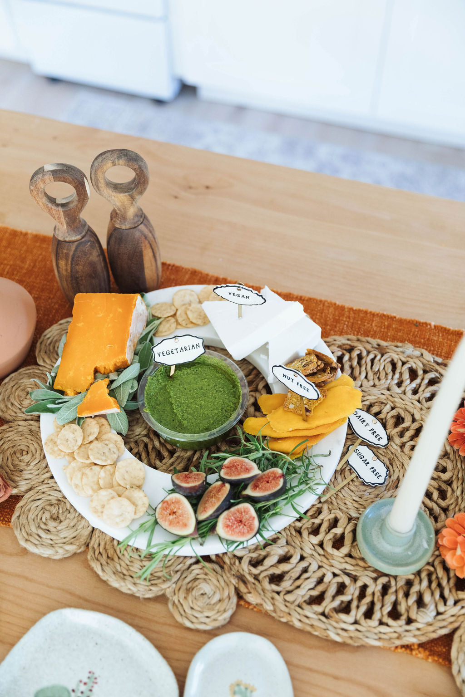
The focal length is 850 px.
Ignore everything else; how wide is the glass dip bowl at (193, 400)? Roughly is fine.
About 11cm.
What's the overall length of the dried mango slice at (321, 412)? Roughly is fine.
About 9cm.
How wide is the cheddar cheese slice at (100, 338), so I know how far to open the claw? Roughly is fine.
About 7cm.
